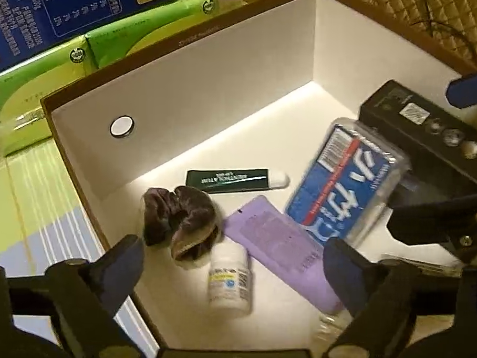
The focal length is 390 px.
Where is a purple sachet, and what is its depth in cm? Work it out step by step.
Pixel: (272, 237)
Endpoints: (275, 274), (308, 233)
Apparent size = √((308 - 275)² + (274 - 233)²) = 53 px
Physical size ≈ 3.7 cm
Distance from the camera = focal length × physical size / apparent size = 390 × 3.7 / 53 = 27.2 cm
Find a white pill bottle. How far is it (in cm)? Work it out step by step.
Pixel: (229, 279)
Endpoints: (208, 277), (251, 277)
Apparent size = 251 - 208 = 43 px
Physical size ≈ 2.8 cm
Distance from the camera = focal length × physical size / apparent size = 390 × 2.8 / 43 = 25.4 cm
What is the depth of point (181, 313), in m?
0.252
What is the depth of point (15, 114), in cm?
32.9
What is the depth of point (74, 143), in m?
0.270
